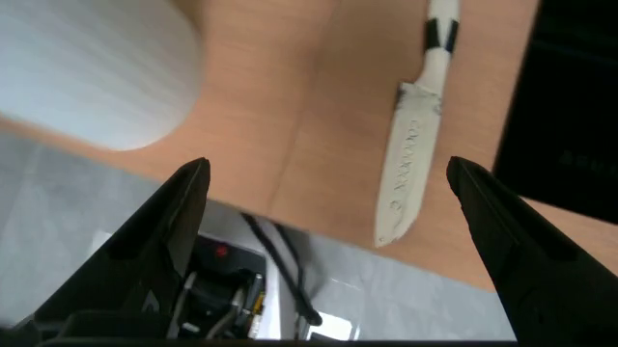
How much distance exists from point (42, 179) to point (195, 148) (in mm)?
1310

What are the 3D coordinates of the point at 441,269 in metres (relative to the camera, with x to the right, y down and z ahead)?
(0.133, 0.098, 0.311)

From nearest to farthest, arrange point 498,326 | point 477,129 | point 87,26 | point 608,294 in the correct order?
point 608,294, point 87,26, point 477,129, point 498,326

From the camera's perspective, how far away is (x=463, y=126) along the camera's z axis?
31.9cm

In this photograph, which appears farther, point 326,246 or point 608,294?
point 326,246

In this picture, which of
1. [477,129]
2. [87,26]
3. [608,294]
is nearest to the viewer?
[608,294]

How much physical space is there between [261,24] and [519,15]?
0.277m

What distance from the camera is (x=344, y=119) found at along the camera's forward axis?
330 mm

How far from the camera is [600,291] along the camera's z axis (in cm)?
6.6

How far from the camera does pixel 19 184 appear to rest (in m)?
1.246

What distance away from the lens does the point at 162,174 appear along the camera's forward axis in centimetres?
34.0

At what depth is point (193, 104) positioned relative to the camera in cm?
34.5

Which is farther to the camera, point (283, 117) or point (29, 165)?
point (29, 165)

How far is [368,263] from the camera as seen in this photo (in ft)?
3.550

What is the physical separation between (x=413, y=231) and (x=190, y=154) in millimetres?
247

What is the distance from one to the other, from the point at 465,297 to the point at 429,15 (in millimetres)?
1006

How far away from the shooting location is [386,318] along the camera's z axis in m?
1.075

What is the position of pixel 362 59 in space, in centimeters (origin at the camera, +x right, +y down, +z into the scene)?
(5.8, -12.1, 33.6)

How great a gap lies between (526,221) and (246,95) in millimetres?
302

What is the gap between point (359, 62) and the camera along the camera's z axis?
0.336 m

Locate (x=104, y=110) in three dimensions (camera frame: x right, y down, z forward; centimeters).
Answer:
(-16.5, -4.9, 25.0)

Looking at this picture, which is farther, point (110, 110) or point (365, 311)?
point (365, 311)

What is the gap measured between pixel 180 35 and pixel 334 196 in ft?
0.718
